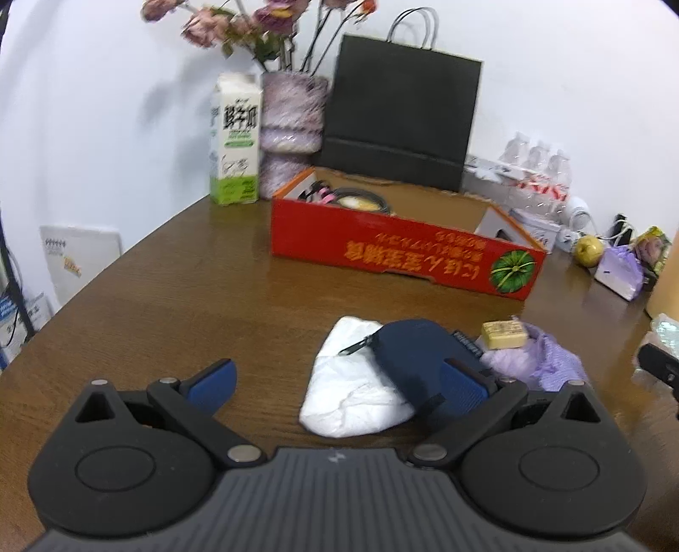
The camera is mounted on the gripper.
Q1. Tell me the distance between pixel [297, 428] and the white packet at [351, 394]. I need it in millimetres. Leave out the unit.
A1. 39

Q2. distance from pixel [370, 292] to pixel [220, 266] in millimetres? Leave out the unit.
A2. 164

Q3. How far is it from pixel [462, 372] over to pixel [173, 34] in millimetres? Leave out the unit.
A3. 823

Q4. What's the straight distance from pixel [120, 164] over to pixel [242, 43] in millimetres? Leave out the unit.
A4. 479

